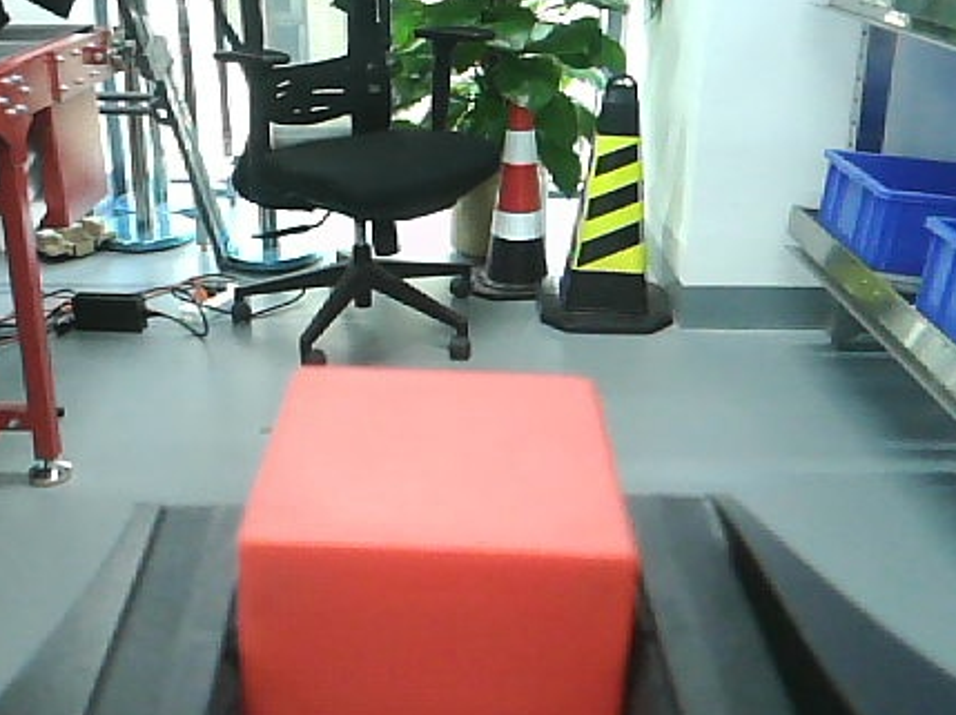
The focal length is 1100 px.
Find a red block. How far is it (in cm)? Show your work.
Location: (437, 582)
Edges: (239, 598), (630, 613)
Size in the image = √((630 - 239)² + (613 - 598)²) = 391 px
Real size ≈ 3.0 cm
Distance from the camera = focal length · real size / size in the image = 1100 · 3.0 / 391 = 8.4 cm
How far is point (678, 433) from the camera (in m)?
2.228
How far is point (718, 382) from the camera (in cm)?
244.8
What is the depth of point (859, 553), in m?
1.836
